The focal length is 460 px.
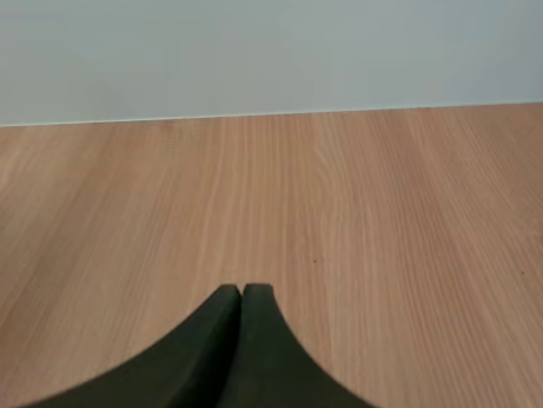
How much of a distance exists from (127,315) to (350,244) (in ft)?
0.455

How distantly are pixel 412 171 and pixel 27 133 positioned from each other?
0.339 metres

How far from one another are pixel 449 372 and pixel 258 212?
0.515 feet

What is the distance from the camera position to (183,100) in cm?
40.7

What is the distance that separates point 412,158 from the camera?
0.352 meters

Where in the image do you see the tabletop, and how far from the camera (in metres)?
(458, 232), 0.290 metres

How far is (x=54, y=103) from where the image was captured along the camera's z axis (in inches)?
16.24

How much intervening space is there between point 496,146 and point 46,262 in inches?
13.30

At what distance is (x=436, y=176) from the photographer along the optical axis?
334 mm

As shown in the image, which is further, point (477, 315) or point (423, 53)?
point (423, 53)

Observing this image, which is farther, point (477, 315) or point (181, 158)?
point (181, 158)

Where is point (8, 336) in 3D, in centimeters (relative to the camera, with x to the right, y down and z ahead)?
(-14.3, 7.2, 26.0)

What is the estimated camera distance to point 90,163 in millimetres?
379

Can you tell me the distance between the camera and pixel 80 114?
1.378 ft

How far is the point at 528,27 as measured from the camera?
352 mm

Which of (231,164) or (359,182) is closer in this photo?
(359,182)

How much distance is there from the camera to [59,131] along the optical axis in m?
0.419

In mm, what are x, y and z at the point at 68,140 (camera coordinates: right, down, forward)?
(-177, -56, 407)
